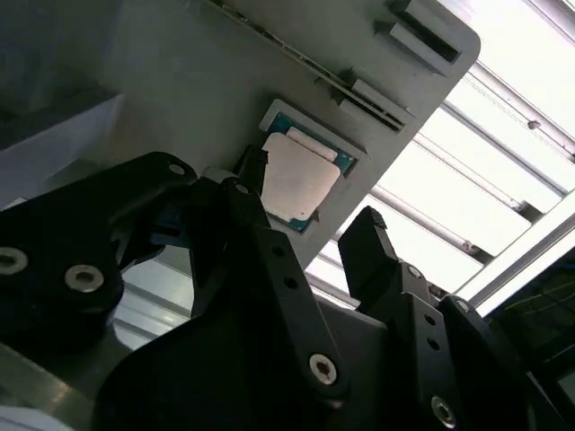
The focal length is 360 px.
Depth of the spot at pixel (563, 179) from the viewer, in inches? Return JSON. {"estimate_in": 8.3}
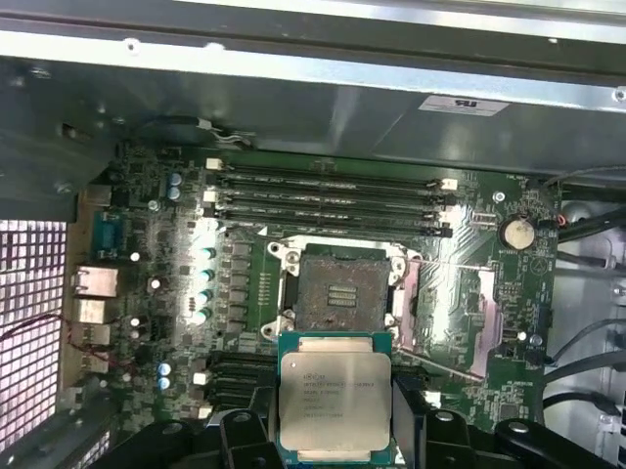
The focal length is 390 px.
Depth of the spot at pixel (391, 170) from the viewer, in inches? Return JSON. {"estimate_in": 10.1}
